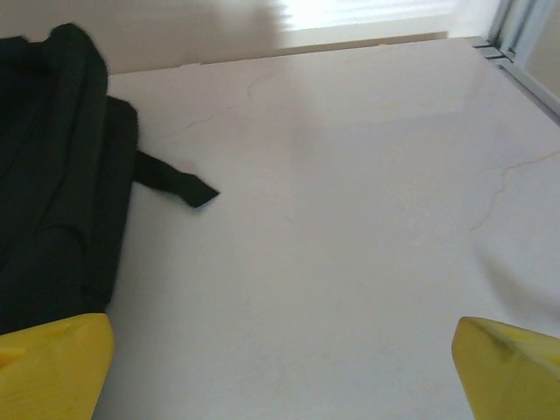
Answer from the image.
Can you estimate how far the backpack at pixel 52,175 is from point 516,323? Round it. 10 in.
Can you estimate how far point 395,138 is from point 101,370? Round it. 10 in.
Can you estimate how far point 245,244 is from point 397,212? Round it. 4 in.
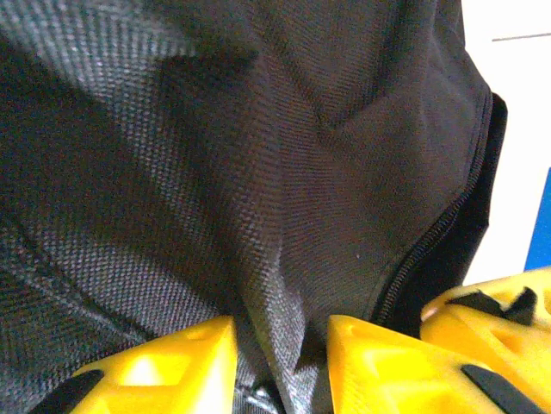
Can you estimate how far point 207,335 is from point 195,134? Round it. 2 in.
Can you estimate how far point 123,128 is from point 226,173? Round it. 1 in.
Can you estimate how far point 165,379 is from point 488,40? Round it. 30 in.
